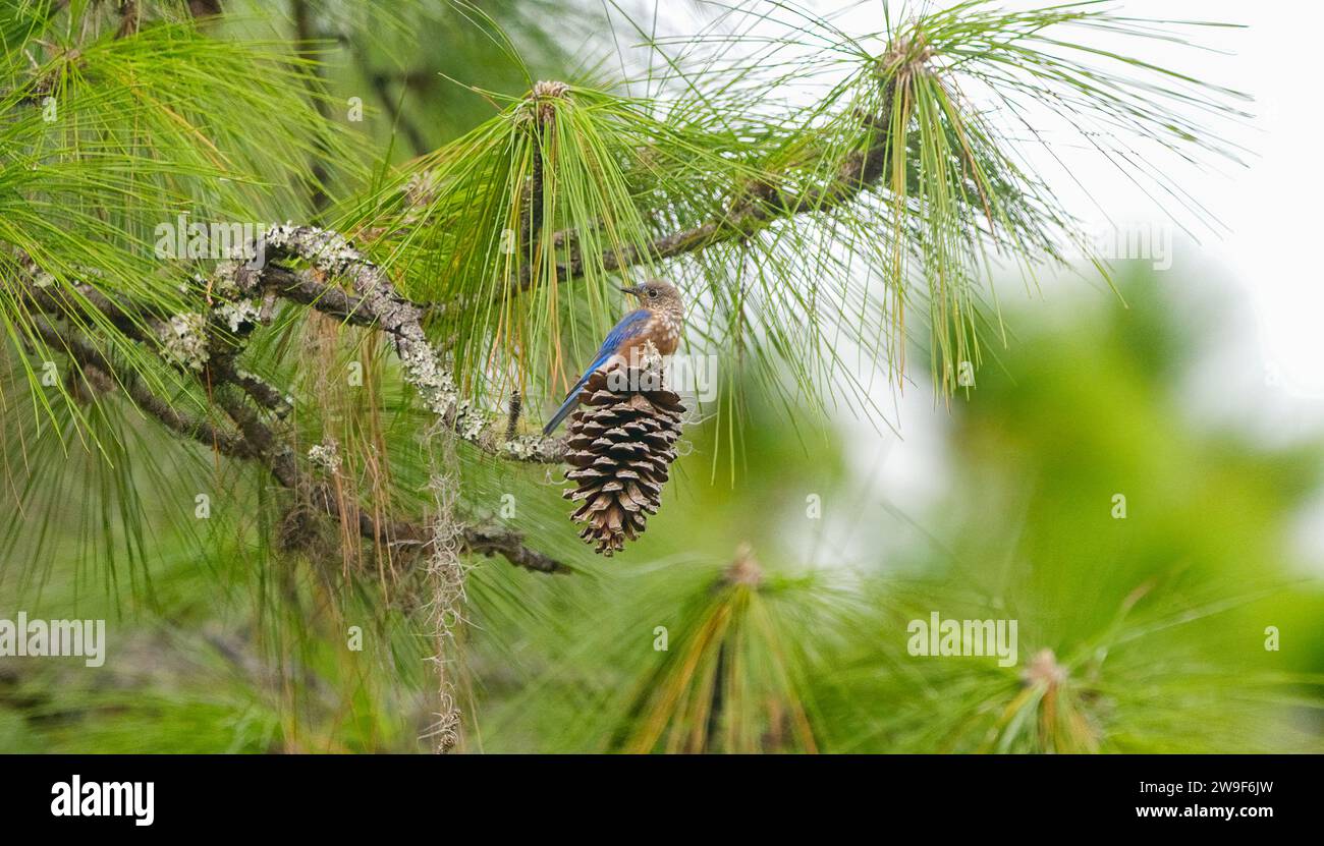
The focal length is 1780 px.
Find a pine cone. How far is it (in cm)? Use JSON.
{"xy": [620, 456], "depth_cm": 134.7}
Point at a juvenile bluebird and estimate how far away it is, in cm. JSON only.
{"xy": [633, 336], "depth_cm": 141.9}
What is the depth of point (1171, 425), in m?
1.719
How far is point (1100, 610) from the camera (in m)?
1.618
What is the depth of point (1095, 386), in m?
1.765
